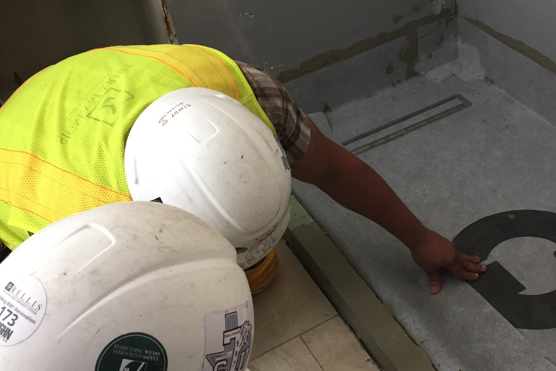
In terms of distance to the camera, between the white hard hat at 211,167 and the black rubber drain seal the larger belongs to the black rubber drain seal.
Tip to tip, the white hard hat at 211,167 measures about 0.9 ft.
